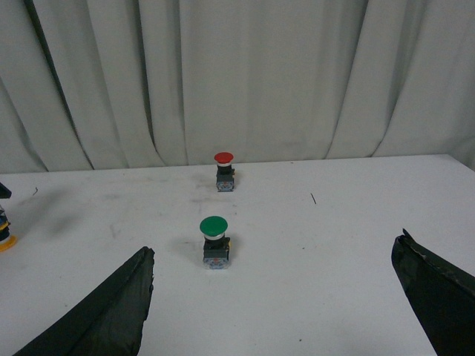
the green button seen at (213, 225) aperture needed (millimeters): 37
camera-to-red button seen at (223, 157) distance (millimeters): 580
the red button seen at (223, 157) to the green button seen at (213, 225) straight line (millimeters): 207
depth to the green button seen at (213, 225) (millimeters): 403
